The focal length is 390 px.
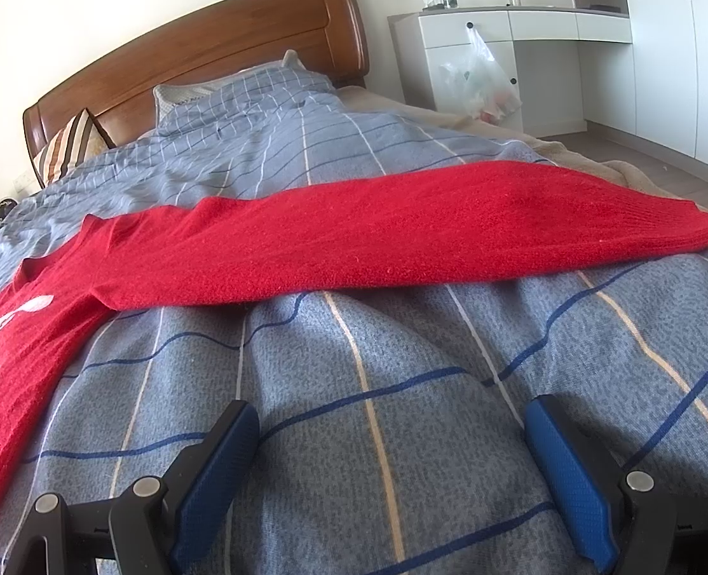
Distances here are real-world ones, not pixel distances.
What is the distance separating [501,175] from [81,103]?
6.909ft

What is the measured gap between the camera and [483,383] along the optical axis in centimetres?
11.1

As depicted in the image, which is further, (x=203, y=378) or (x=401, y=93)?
(x=401, y=93)

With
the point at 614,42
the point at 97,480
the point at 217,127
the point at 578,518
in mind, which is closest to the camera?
the point at 578,518

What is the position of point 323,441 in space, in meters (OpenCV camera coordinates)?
(-0.009, 0.041, 0.100)

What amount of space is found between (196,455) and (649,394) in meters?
0.118

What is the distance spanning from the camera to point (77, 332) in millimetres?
185

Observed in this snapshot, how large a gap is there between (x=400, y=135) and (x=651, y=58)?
1.964 m

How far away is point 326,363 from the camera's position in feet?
0.407

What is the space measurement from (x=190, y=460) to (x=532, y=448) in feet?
0.281

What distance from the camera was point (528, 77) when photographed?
1825 millimetres

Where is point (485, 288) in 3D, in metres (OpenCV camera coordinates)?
(0.048, 0.000, 0.137)

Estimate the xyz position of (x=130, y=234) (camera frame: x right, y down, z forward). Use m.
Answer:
(-0.208, -0.050, 0.318)

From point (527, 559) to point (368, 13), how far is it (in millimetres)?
2079

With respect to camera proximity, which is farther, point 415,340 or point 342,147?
point 342,147

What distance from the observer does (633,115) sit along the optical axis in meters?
1.547

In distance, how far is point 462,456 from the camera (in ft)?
0.284

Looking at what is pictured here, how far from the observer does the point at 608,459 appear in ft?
0.221

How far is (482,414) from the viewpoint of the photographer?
98mm

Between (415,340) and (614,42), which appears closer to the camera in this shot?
(415,340)

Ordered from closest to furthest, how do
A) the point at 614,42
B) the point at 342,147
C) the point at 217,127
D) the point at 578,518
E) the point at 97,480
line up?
the point at 578,518
the point at 97,480
the point at 342,147
the point at 217,127
the point at 614,42

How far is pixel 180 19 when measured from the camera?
137.9 centimetres

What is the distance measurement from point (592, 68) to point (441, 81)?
3.854 ft
